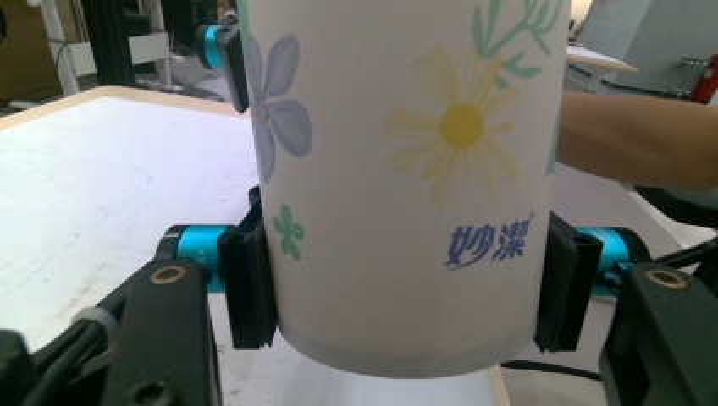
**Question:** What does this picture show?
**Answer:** It shows a white, flower-printed cup-like object between the black jaws of a gripper, with a white table behind it.

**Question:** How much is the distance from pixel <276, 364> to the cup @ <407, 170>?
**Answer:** 19.5 centimeters

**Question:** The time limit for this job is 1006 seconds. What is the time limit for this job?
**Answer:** 1006 seconds

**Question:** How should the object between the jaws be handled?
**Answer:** Grip it lightly from both sides so its wall isn't crushed.

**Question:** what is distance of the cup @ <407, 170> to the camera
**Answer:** 4.8 centimeters

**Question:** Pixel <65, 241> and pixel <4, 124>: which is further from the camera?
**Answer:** Pixel <4, 124>

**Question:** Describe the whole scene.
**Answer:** Black gripper jaws with bright blue parts are on either side of a white paper-cup-like object printed with flowers and blue Chinese characters. Behind it is a white tabletop with a light wood-coloured edge. Part of a person's bare arm is visible on the right.

